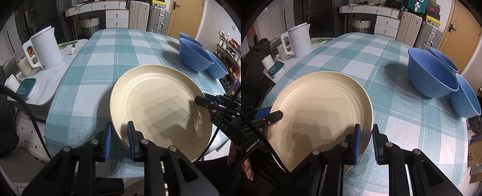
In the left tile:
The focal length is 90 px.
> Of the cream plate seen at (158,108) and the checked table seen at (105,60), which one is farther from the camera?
The checked table
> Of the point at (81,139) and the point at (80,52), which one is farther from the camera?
The point at (80,52)
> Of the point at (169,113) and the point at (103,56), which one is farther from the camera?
The point at (103,56)
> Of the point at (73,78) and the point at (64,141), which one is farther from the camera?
The point at (73,78)
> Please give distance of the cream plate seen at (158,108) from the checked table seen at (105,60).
~202 millimetres
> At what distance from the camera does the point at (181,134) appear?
~129 millimetres
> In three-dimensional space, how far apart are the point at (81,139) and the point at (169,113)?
~162 millimetres
